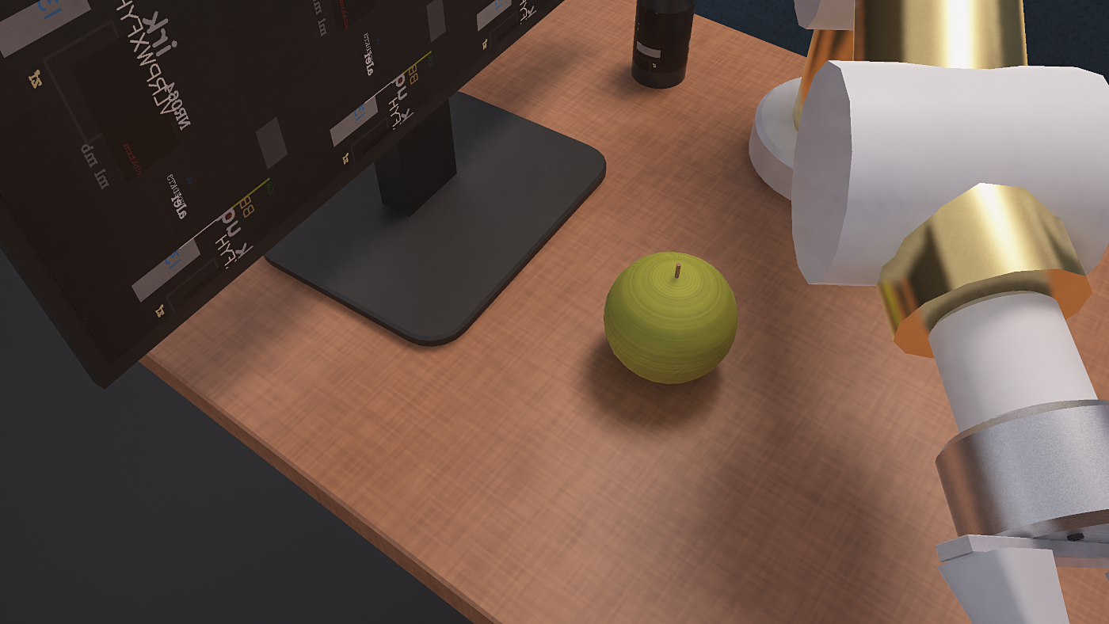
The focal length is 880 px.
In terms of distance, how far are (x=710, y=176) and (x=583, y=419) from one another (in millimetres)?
238

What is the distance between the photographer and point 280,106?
1.489ft

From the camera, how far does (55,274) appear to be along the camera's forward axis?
382 millimetres

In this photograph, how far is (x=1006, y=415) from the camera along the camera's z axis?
31.2 cm

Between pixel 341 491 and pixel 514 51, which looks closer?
pixel 341 491

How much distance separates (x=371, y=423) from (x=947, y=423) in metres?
0.34

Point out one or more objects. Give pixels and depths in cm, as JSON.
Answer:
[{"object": "monitor", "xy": [253, 145], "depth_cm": 44.9}]

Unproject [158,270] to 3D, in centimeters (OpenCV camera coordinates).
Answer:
(-19.3, -2.0, 43.1)

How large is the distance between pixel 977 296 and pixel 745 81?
1.447 ft

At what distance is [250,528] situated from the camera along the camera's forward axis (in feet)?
4.89

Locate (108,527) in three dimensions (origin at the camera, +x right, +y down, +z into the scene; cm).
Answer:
(-75.2, 36.4, 149.0)

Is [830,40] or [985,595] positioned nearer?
[985,595]

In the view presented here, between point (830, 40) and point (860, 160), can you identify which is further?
point (830, 40)

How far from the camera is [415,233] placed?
613 millimetres

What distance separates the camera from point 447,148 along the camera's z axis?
626mm

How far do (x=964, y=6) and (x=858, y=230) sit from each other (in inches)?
4.67

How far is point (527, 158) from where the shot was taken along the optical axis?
0.66 metres

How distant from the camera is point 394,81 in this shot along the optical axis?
52.5cm
